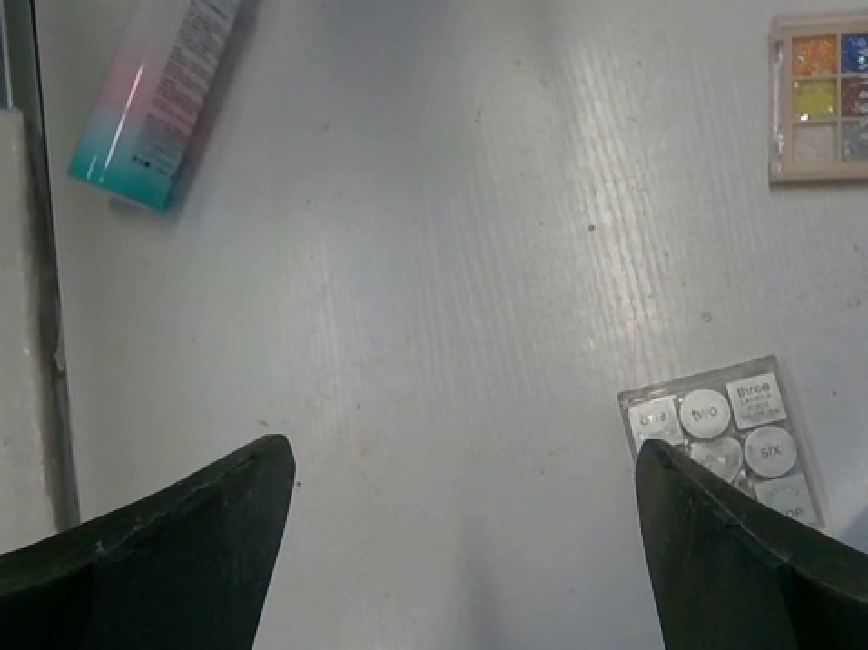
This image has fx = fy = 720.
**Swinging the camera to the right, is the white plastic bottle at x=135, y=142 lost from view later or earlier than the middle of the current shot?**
earlier

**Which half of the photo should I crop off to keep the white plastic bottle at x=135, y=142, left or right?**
right

